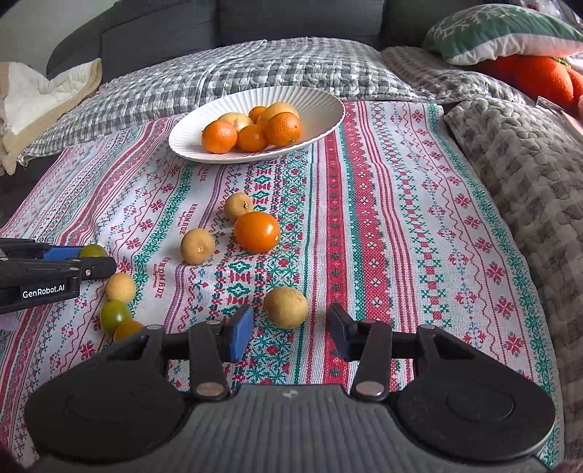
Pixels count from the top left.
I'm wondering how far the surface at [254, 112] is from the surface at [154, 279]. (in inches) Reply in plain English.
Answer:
A string stretched from the surface at [154, 279] to the surface at [254, 112] would measure 9.1 inches.
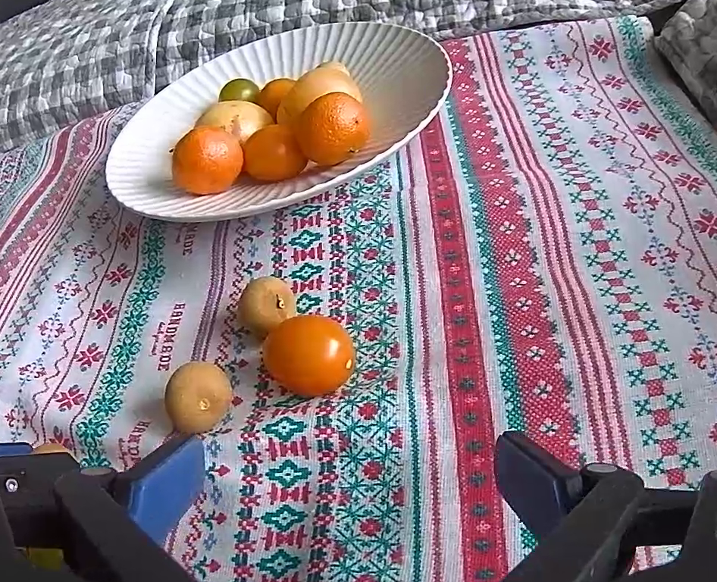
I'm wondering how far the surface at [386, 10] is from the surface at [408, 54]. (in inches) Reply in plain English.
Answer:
A string stretched from the surface at [408, 54] to the surface at [386, 10] would measure 3.7 inches.
